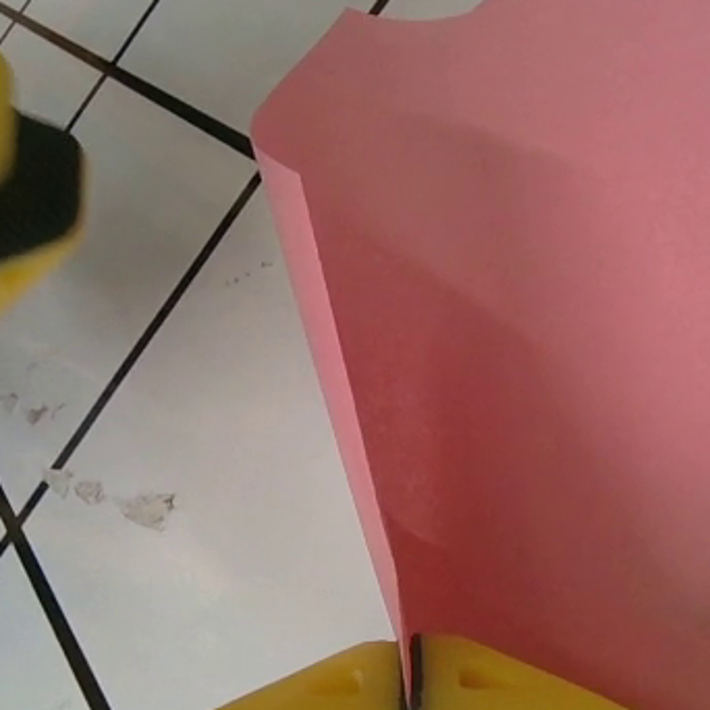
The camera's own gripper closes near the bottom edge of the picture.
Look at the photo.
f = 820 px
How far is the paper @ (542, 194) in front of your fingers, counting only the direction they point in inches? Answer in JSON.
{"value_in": 2.3}
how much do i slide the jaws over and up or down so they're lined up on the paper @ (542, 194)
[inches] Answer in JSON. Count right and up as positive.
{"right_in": 0.8, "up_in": 1.7}
